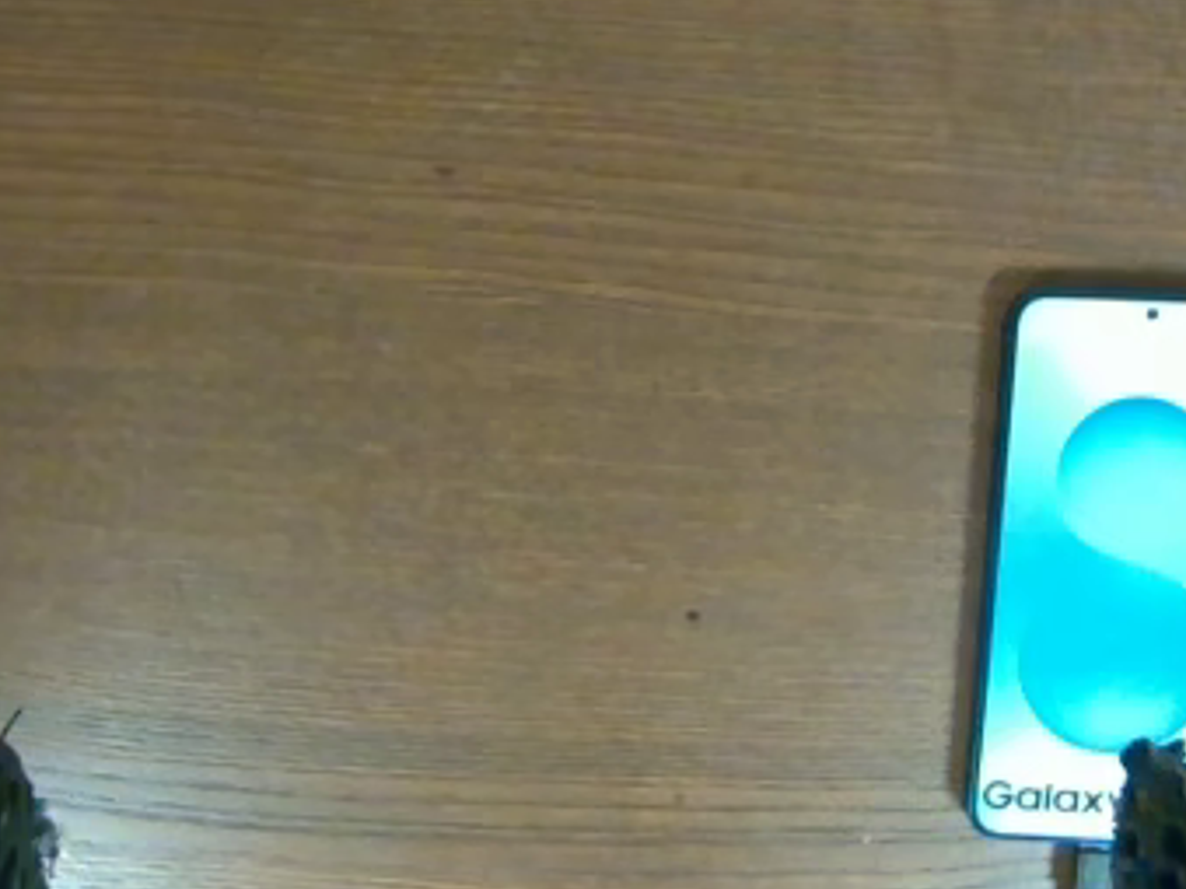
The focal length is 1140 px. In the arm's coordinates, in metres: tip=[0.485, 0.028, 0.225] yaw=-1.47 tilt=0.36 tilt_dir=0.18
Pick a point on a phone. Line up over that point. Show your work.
Phone: pixel (1142, 386)
Spot straight below the gripper: (619, 449)
Offset right in the image ≈ 0.145 m
Offset up in the image ≈ 0.021 m
Image right, in the arm's axes = (cos(yaw), sin(yaw)) = (cos(-1.47), sin(-1.47)) = (0.101, -0.995)
Image up, in the arm's axes = (-sin(yaw), cos(yaw)) = (0.995, 0.101)
Move = offset right × image right + offset up × image up = 0.145 × (0.101, -0.995) + 0.021 × (0.995, 0.101) = (0.036, -0.142) m
New position = tip + move = (0.485, 0.028) + (0.036, -0.142) = (0.521, -0.114) m
Length of the move = √(0.036² + (-0.142)²) = 0.146 m
Lined up before moving (within 0.02 m)? 0.146 ≥ 0.02, so no
